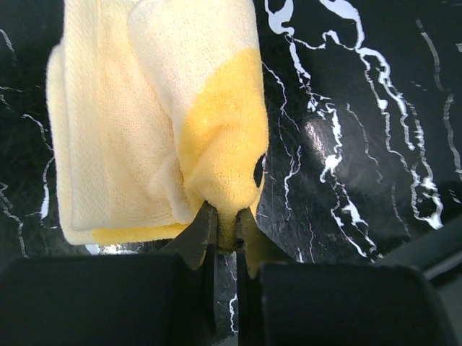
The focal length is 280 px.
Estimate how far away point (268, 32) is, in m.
0.18
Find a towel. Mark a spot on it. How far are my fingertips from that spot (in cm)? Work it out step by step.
Where the fingertips would meet: pixel (228, 212), depth: about 14.9 cm
Towel: pixel (156, 99), depth: about 14.8 cm
Forward = object depth - fingertip depth = 14.8 - 14.9 = -0.1 cm
Right of the fingertips: about -3.8 cm
Down from the fingertips: about -6.0 cm
Straight-line distance = sqrt(forward^2 + right^2 + down^2) = sqrt((-0.1)^2 + (-3.8)^2 + (-6.0)^2) = 7.1 cm
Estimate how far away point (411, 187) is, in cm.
20.4
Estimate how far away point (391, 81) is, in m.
0.20
